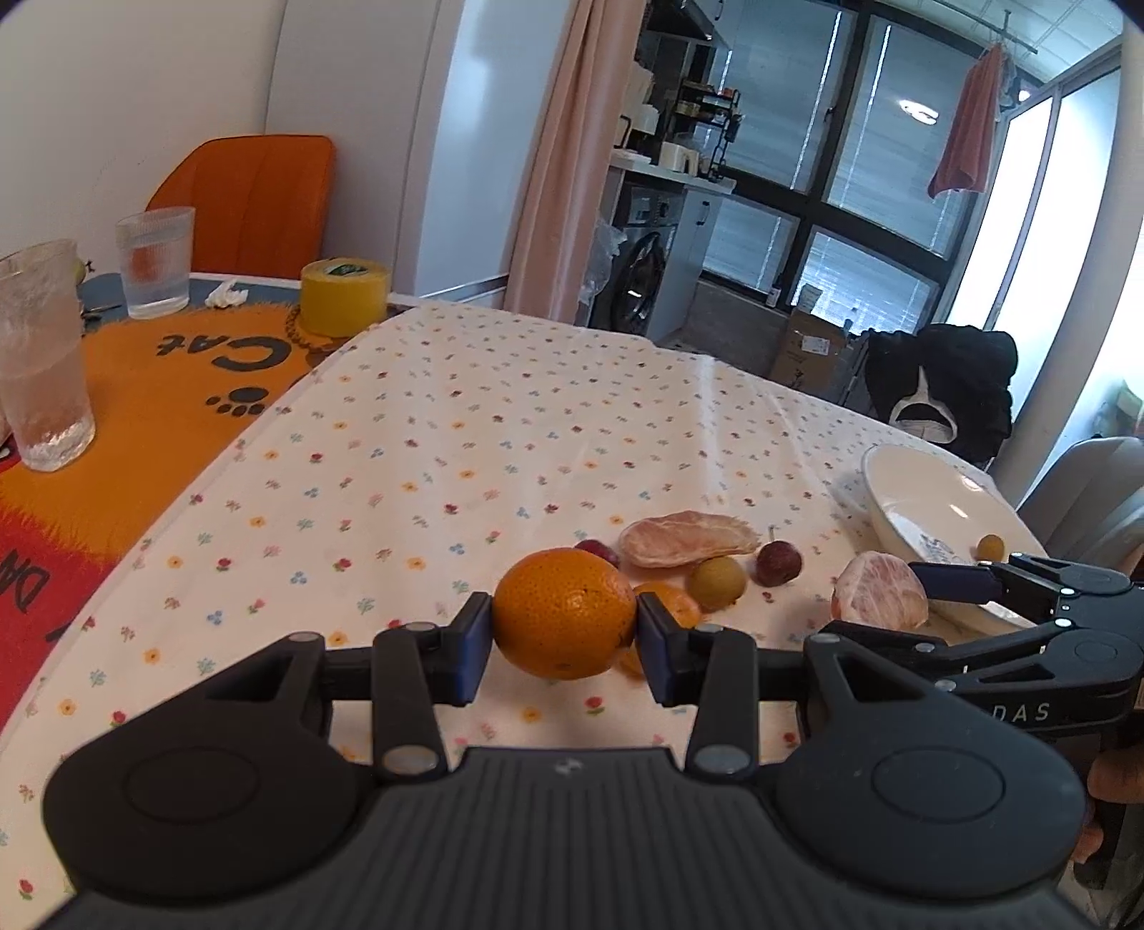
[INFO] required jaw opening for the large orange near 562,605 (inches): 1.5
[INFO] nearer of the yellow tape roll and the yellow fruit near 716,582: yellow fruit
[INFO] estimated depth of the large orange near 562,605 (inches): 5.2
